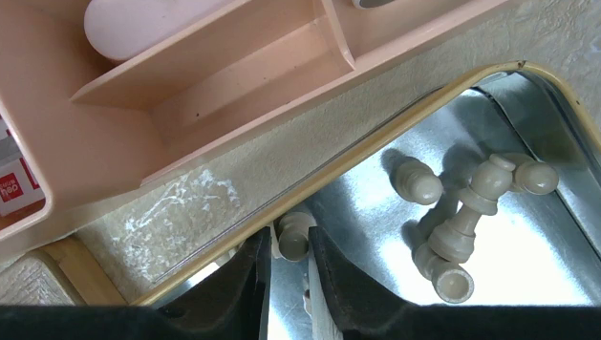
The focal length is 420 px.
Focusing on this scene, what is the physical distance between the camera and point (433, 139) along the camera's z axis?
6.73 inches

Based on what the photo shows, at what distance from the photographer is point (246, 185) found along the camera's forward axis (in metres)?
0.181

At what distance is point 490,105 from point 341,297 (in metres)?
0.120

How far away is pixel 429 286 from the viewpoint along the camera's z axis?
0.176 meters

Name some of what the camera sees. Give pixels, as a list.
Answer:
- yellow tray [377,137]

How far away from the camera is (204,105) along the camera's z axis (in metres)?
0.167

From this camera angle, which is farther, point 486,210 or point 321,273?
point 486,210

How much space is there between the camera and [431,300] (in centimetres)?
17.7

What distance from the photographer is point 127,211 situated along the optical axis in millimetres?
186

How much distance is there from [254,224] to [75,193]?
5.5 cm

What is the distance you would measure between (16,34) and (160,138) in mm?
67

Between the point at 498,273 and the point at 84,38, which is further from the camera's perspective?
the point at 498,273

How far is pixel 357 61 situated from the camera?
0.436 ft

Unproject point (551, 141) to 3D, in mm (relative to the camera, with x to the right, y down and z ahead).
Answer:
(97, -11, 161)

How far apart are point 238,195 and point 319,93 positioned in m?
0.068

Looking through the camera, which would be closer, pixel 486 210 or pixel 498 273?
pixel 486 210

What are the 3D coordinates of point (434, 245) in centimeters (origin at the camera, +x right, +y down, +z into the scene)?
(5.2, 3.0, 16.2)

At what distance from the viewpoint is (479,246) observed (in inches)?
6.79
